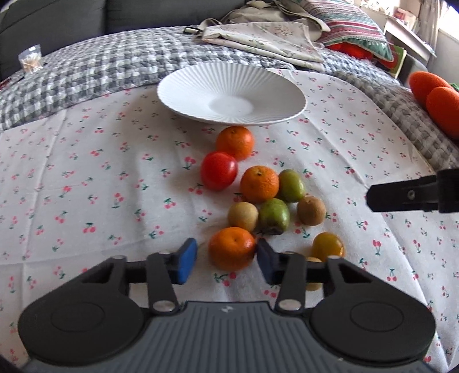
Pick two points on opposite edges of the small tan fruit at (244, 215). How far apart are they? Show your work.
True size: about 2.6 cm
Edges: (228, 211), (258, 220)
Apparent size = sqrt((258 - 228)^2 + (220 - 211)^2) = 31 px
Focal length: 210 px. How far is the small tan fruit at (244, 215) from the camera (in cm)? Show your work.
Distance = focal length * true size / apparent size = 210 * 2.6 / 31 = 17.6 cm
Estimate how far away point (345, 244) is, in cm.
18.0
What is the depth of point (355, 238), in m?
0.184
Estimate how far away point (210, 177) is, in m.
0.201
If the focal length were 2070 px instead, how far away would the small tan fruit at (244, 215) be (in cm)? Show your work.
Distance = focal length * true size / apparent size = 2070 * 2.6 / 31 = 173.6 cm
